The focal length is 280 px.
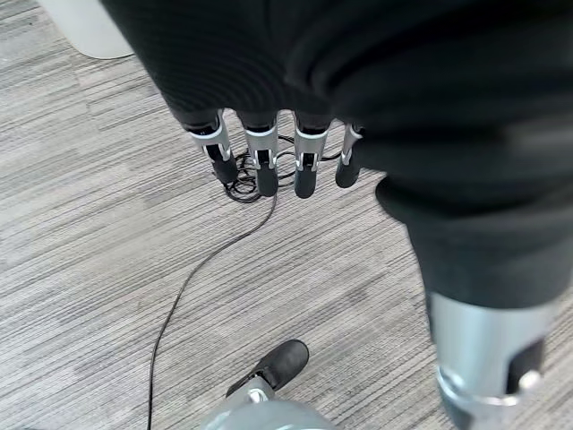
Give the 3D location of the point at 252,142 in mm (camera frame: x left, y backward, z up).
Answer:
(19, -134, 43)

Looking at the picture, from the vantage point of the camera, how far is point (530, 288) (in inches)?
1.99

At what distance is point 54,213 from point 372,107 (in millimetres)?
838

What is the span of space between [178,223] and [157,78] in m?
0.641

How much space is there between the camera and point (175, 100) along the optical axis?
7.3 centimetres

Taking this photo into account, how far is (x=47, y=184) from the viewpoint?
68.3cm

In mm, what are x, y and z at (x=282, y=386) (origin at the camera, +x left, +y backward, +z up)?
(19, -535, -298)

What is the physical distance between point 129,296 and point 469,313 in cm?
66.1

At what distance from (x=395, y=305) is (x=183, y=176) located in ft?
1.941

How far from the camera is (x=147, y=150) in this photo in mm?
725

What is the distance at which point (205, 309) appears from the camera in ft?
1.921

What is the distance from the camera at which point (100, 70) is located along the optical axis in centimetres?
80.8

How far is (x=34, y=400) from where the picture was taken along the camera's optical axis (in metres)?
0.524

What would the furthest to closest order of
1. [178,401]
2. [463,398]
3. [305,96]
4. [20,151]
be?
[20,151], [178,401], [463,398], [305,96]

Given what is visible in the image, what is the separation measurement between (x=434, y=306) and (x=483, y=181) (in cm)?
6.4

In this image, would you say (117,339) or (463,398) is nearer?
(463,398)

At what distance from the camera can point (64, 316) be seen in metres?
0.577

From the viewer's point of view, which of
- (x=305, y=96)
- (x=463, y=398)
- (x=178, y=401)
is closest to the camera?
(x=305, y=96)

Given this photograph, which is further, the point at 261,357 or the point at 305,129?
the point at 261,357

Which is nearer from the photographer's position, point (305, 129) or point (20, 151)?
point (305, 129)

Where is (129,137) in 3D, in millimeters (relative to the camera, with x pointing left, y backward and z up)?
(430, -736, 248)

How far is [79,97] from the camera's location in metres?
0.775

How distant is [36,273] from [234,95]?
2.554 feet
